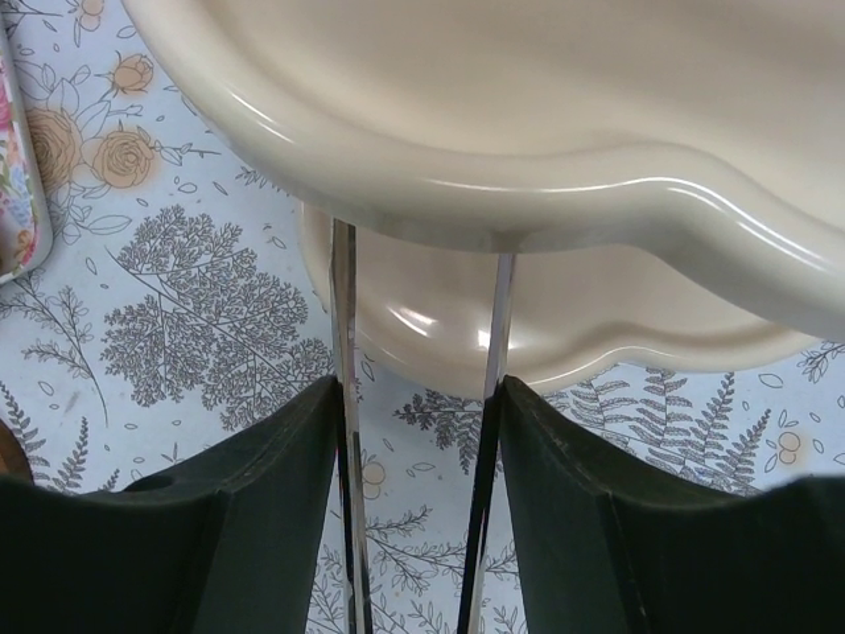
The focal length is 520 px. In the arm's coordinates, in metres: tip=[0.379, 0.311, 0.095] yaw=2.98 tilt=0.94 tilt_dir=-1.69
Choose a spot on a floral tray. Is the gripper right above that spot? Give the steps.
Floral tray: pixel (24, 218)
Where the gripper would land: (429, 379)
Offset right in the picture ≈ -0.185 m
Offset up in the picture ≈ 0.071 m
Picture right, in the arm's axes = (cos(yaw), sin(yaw)) = (cos(2.98), sin(2.98)) = (-0.987, 0.161)
Picture up, in the arm's axes = (-sin(yaw), cos(yaw)) = (-0.161, -0.987)
Move = offset right × picture right + offset up × picture up = -0.185 × (-0.987, 0.161) + 0.071 × (-0.161, -0.987) = (0.171, -0.100) m
Target = tip + move = (0.379, 0.311) + (0.171, -0.100) = (0.550, 0.211) m
Length of the move = √(0.171² + (-0.100)²) = 0.198 m
Lined up (within 0.02 m)? 0.198 ≥ 0.02, so no
